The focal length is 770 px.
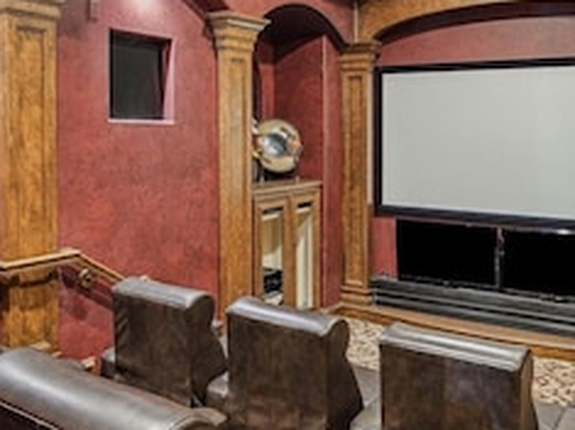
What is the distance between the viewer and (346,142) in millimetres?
7091

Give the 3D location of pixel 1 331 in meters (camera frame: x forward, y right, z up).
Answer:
(3.99, -1.51, -0.62)

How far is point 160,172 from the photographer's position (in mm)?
4986

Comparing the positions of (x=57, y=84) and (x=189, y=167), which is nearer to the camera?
(x=57, y=84)

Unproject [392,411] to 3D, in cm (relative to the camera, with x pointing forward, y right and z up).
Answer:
(273, 37, -71)

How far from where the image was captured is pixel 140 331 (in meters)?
3.32

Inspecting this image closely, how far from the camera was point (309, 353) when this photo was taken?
111 inches

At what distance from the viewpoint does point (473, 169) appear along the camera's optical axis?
6.58 meters

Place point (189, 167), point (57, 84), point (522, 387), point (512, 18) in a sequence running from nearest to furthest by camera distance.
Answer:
1. point (522, 387)
2. point (57, 84)
3. point (189, 167)
4. point (512, 18)

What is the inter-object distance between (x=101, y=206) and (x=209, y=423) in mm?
3531

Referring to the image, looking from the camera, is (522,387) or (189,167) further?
(189,167)

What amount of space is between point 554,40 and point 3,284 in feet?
15.0

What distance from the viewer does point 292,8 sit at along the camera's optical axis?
634 centimetres

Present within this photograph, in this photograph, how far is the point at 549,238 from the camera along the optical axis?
20.4ft

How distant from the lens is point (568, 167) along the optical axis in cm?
614

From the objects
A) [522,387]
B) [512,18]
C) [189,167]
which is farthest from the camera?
[512,18]

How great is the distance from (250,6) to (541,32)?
2366 millimetres

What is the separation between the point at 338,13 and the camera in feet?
22.2

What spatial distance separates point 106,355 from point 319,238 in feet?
11.5

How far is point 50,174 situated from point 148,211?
0.91 meters

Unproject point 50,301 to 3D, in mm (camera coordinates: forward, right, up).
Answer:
(4128, -1294, -477)

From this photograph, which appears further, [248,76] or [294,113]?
[294,113]

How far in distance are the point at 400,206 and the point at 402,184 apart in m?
0.20
